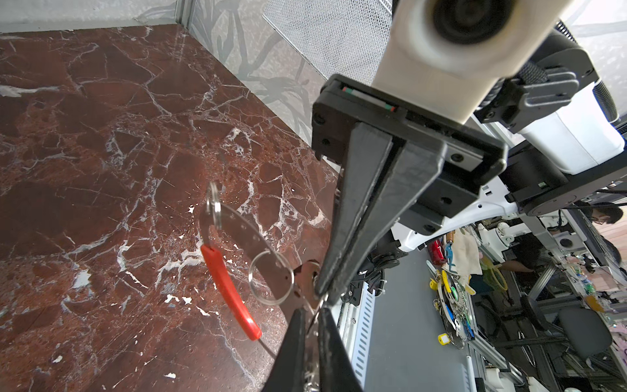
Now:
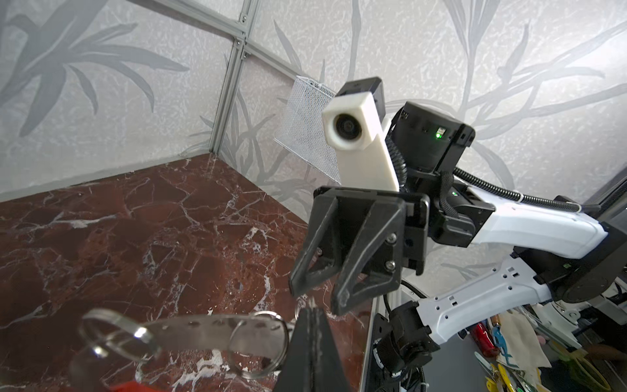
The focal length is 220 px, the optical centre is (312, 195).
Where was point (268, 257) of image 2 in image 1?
[252, 162]
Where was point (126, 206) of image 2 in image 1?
[72, 79]
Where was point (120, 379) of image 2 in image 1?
[102, 261]
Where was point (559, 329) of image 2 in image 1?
[494, 248]
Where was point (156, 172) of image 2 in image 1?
[107, 38]
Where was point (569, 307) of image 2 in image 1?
[508, 233]
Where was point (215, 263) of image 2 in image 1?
[193, 161]
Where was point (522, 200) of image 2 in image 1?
moved
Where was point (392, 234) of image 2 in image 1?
moved
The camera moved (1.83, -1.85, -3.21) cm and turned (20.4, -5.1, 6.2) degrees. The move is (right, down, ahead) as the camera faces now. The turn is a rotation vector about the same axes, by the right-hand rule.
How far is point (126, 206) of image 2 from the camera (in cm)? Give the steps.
Match in image 1: (72, 79)
Lens distortion: small, but non-square pixels can throw off triangulation
Depth ≈ 48.7 cm
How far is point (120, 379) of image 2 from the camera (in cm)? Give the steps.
Match in image 1: (102, 261)
Lens distortion: small, but non-square pixels can throw off triangulation
Depth ≈ 29.4 cm
